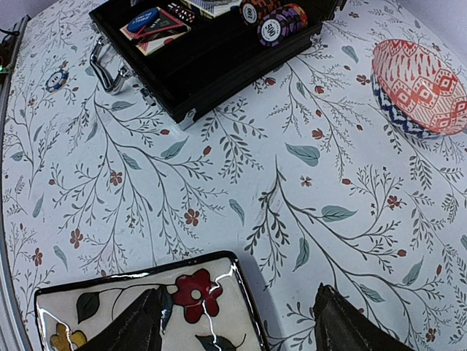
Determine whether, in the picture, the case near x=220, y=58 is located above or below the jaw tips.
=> The case near x=220, y=58 appears above the jaw tips in the picture.
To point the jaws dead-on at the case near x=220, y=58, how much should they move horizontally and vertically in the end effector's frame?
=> The in-plane displacement from the gripper axis to the case near x=220, y=58 amounts to 1.7 centimetres to the left and 9.4 centimetres up.
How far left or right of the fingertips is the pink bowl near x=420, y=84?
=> With respect to the gripper tips, the lateral displacement of the pink bowl near x=420, y=84 is 21.1 centimetres to the right.
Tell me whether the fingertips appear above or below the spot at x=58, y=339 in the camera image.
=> The fingertips appear above the spot at x=58, y=339 in the camera image.
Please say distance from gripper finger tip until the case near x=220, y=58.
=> Measured from the fingertips, the case near x=220, y=58 is 23.7 centimetres away.
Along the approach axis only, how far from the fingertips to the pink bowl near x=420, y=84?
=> Moving straight along its axis, the tool tip reaches the level of the pink bowl near x=420, y=84 after 17.5 centimetres.
